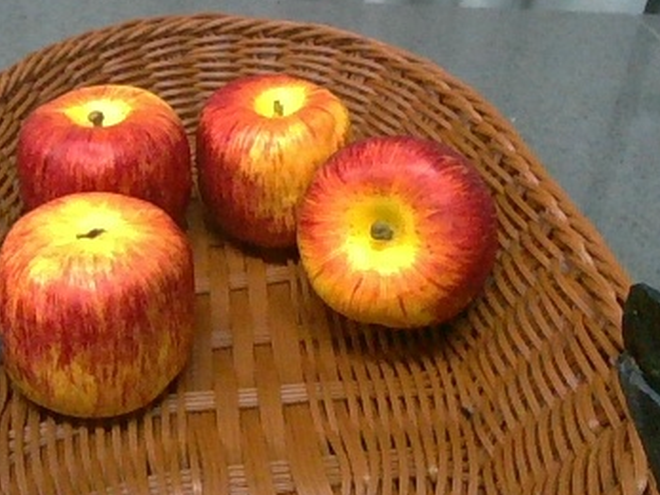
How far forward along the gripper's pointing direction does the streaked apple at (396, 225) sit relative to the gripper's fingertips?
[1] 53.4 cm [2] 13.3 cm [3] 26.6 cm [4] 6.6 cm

2

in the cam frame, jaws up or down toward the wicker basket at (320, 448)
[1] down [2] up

1

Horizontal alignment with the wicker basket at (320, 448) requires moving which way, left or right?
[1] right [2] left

1

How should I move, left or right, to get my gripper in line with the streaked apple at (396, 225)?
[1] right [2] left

1

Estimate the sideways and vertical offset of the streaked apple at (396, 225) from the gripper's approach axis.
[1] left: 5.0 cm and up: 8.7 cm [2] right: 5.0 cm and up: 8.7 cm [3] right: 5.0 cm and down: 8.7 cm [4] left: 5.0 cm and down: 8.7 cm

3

